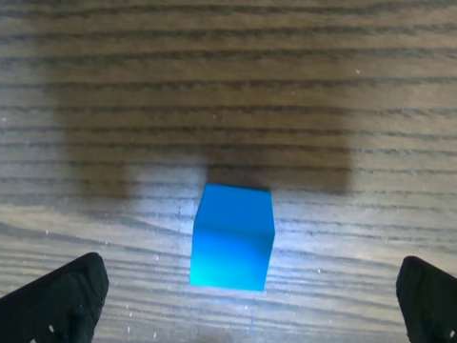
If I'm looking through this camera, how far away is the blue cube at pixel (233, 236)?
The camera is 10.0 cm from the blue cube at pixel (233, 236).
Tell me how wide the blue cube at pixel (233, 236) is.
The blue cube at pixel (233, 236): about 2.5 cm.
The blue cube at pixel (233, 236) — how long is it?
Best guess, 3.6 cm.
